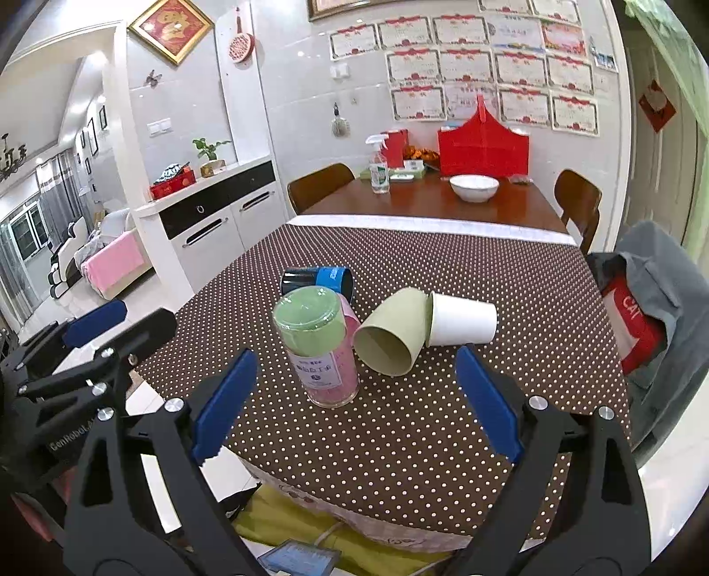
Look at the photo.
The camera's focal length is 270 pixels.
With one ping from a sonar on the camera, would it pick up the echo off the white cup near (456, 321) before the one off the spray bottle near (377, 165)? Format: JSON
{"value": "yes"}
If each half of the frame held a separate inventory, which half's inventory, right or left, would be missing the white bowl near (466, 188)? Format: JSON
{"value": "left"}
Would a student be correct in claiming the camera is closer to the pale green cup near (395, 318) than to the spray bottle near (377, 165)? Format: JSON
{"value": "yes"}
